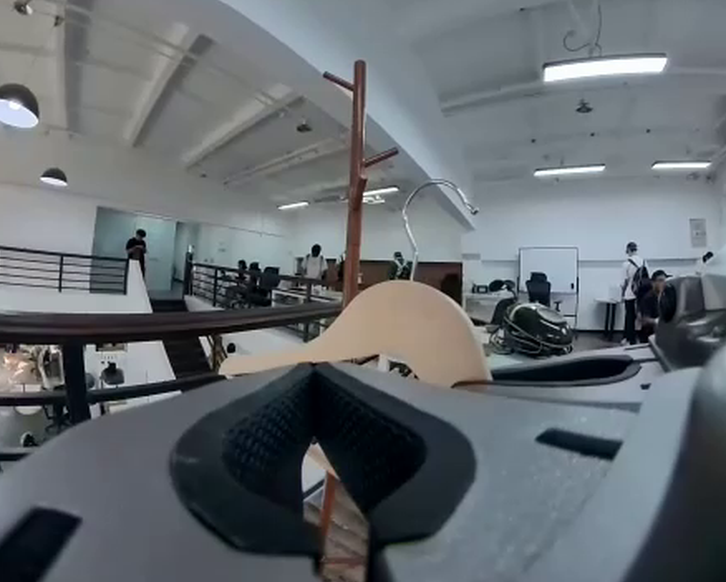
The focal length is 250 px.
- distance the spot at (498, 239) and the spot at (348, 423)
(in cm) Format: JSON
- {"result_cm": 598.9}
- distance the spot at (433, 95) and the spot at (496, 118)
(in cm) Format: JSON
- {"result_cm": 117.2}
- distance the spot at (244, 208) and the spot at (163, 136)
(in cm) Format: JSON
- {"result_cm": 266.6}
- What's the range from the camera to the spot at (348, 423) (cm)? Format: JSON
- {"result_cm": 8.8}
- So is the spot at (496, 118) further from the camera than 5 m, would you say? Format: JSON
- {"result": false}
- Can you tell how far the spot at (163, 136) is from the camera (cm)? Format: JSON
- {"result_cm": 330.6}
